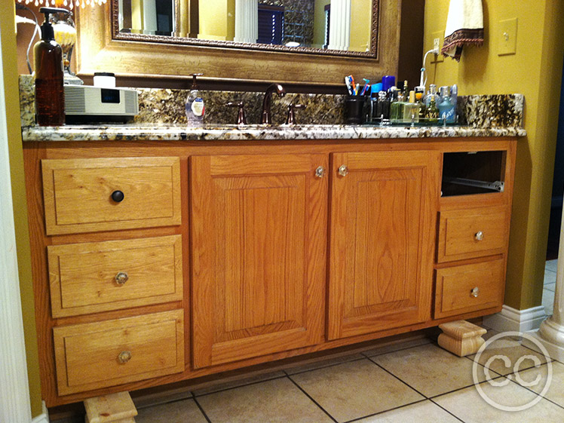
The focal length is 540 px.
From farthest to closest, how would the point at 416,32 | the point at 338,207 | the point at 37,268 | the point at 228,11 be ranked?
1. the point at 416,32
2. the point at 228,11
3. the point at 338,207
4. the point at 37,268

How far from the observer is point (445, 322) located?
6.88 feet

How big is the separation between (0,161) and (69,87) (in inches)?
16.8

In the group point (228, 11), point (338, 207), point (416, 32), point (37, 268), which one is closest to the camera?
point (37, 268)

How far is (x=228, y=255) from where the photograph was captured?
5.25ft

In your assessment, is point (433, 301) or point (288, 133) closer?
point (288, 133)

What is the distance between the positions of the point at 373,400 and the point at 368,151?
0.80 meters

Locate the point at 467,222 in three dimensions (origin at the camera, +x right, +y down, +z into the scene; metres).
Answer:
(0.69, 0.04, 2.02)

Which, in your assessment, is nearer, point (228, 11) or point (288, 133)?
point (288, 133)

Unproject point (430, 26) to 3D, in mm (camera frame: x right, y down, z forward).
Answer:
(688, -858, 2516)

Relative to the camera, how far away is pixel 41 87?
1463mm

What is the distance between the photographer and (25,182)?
1.32 m

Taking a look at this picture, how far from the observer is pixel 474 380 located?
1.88 meters

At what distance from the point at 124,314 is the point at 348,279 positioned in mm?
730

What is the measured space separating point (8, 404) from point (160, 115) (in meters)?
1.10

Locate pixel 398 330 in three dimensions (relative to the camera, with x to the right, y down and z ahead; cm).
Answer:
(42, 43, 197)

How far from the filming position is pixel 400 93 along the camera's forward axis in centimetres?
238

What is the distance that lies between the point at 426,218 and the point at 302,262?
0.51 metres

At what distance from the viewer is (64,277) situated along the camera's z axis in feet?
4.57

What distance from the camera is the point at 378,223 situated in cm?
182

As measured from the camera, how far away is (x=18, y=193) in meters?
1.29

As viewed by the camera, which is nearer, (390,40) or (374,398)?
(374,398)

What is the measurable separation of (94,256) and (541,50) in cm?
174
